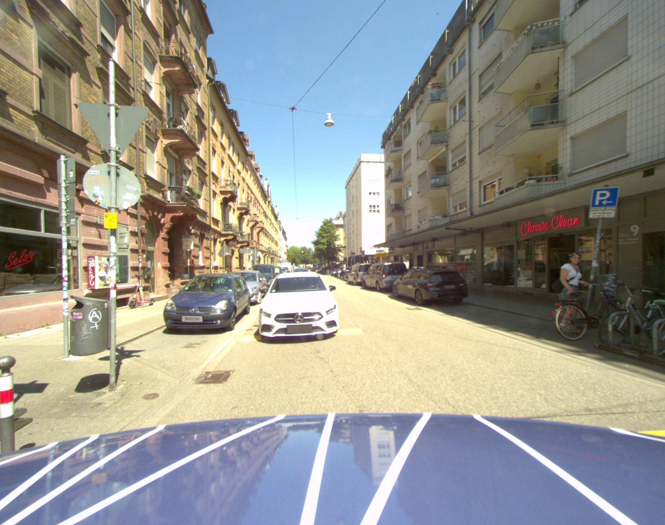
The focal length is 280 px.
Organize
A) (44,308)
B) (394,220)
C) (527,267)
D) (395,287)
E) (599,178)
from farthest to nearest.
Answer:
1. (394,220)
2. (395,287)
3. (527,267)
4. (599,178)
5. (44,308)

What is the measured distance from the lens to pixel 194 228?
16656 mm

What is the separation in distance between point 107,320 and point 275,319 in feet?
21.3

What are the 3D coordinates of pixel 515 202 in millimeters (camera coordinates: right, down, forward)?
(7372, -2381, 11517)

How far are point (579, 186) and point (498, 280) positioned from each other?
6.27m

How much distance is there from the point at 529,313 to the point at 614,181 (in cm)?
415

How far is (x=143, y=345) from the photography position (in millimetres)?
6192

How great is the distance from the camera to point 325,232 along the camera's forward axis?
6626 cm

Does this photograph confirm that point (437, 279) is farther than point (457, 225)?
No

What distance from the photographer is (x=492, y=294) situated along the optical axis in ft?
45.5

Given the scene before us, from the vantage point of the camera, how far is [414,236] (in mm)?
20277

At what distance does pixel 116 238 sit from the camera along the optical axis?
34.8 ft

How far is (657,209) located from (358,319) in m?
8.90

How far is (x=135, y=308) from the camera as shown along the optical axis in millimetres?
10103

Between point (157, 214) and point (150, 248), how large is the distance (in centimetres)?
166

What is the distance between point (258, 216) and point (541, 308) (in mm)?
35011

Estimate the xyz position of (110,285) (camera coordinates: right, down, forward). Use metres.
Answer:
(-7.13, 0.77, 9.07)

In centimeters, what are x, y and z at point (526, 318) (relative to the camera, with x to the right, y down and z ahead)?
(576, 169, 836)

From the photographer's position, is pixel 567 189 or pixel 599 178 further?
pixel 567 189

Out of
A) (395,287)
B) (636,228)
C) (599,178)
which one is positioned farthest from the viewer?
(395,287)

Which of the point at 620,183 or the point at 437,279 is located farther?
the point at 437,279

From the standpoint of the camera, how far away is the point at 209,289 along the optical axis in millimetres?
8470

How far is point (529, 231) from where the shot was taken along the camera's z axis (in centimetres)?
1234
